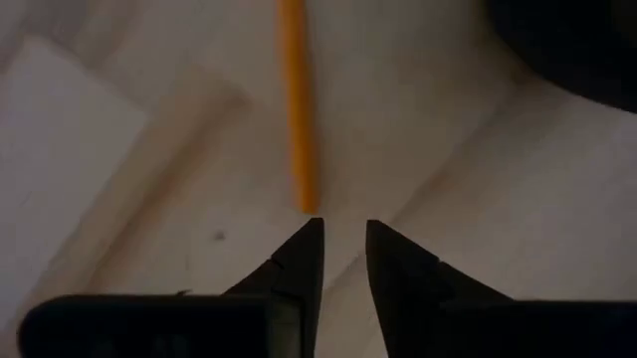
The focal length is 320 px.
Question: Roughly how much farther back than the spot at pixel (474, 286) is the spot at pixel (42, 172)? A rough figure will do.
Answer: Behind the spot at pixel (474, 286), at a greater camera distance, sits the spot at pixel (42, 172), by 5cm.

Question: Give me the range from the camera to the orange pencil at (297, 99). A rough figure will do.
Answer: The camera is separated from the orange pencil at (297, 99) by 11cm.

Question: how far away is the spot at pixel (428, 119) from the camera in this shot
A rough figure will do.
Answer: The distance between the lens and the spot at pixel (428, 119) is 12cm.

